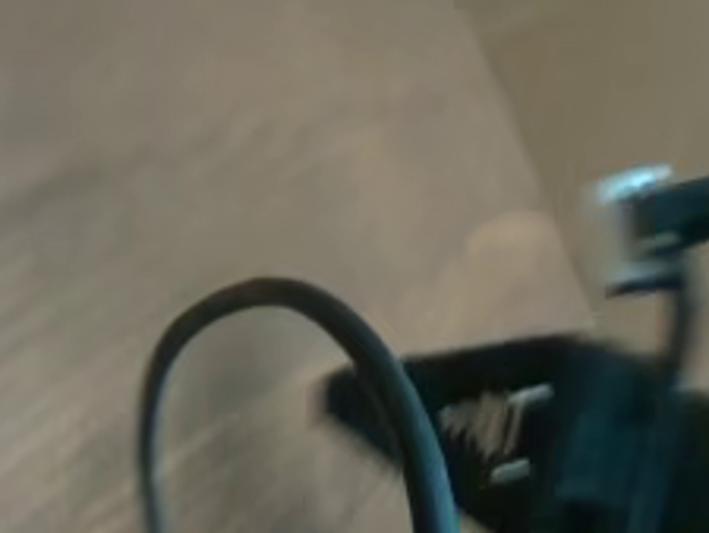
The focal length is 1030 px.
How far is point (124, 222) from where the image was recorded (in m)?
0.439

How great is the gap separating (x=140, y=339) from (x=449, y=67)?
0.513 meters

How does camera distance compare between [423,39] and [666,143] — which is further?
[666,143]

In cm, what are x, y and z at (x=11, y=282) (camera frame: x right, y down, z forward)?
(-11.9, 0.7, 37.3)

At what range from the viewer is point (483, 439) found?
28.7 centimetres

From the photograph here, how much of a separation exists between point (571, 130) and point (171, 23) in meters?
0.534

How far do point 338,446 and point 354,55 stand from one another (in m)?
0.300

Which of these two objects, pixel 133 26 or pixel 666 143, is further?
pixel 666 143

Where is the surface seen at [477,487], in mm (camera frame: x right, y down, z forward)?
(35, 62, 283)

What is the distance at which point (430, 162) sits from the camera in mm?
746

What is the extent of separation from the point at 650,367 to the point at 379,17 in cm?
52.5

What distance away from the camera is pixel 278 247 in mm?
532

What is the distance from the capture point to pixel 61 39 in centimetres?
44.9

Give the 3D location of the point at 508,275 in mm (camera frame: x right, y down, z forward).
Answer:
(123, 8, 804)

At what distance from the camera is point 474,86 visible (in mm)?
897

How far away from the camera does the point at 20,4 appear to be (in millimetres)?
437

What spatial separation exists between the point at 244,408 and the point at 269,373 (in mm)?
31

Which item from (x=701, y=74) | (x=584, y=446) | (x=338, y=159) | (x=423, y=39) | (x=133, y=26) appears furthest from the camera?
(x=701, y=74)

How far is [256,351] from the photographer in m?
0.482

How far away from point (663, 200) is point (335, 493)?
23.7cm

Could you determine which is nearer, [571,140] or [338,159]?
[338,159]

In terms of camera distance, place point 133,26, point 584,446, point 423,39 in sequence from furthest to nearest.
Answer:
point 423,39, point 133,26, point 584,446

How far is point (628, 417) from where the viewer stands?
0.946 ft
